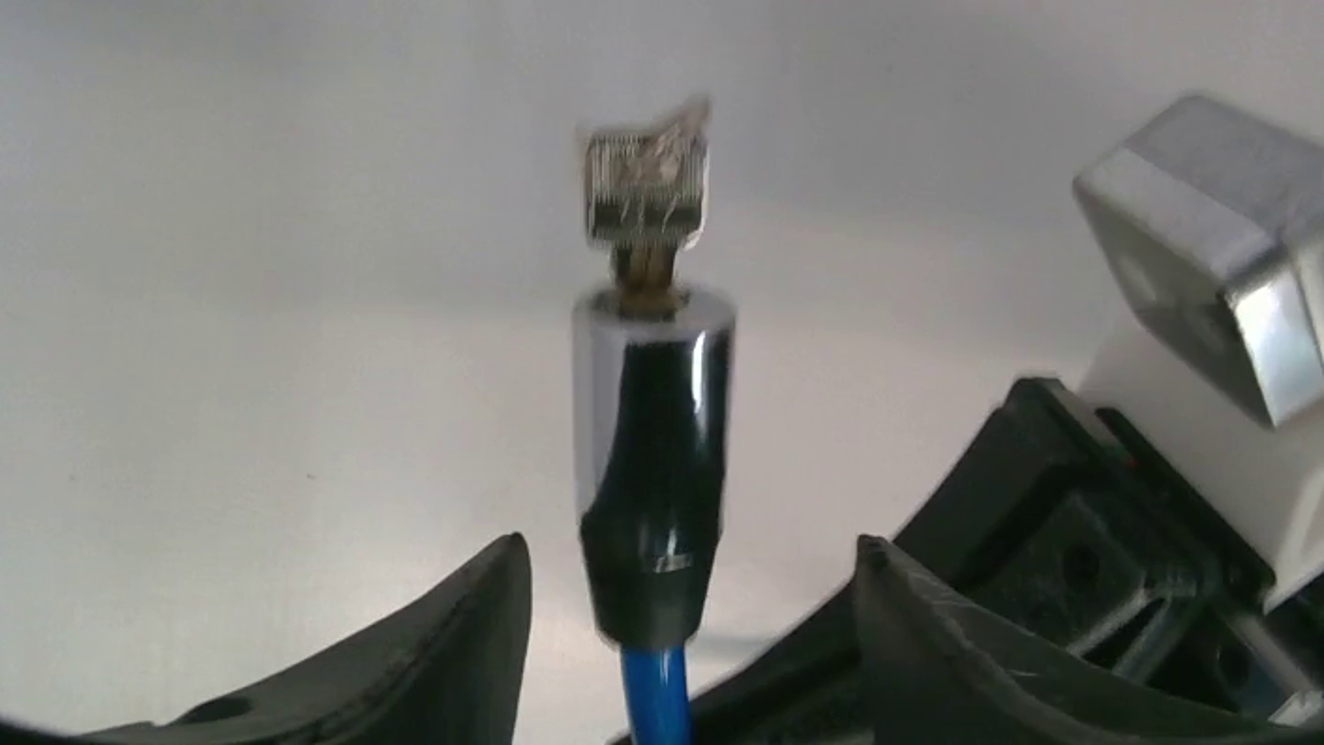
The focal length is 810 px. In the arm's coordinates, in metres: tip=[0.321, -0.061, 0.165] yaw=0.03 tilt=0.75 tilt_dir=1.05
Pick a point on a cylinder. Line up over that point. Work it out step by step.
Cylinder: pixel (649, 346)
Spot straight below the gripper: (693, 549)
Error right in the picture ~ -0.008 m
Error up in the picture ~ 0.038 m
Picture right, in the arm's axes = (cos(yaw), sin(yaw)) = (cos(0.03), sin(0.03)) = (1.000, 0.030)
Picture up, in the arm's axes = (-sin(yaw), cos(yaw)) = (-0.030, 1.000)
Move = error right * picture right + error up * picture up = -0.008 * (1.000, 0.030) + 0.038 * (-0.030, 1.000) = (-0.009, 0.038) m
Target = tip + move = (0.321, -0.061) + (-0.009, 0.038) = (0.312, -0.023) m
Distance to move = sqrt((-0.009)**2 + 0.038**2) = 0.039 m
Lined up already (within 0.02 m)? 0.039 >= 0.02, so no
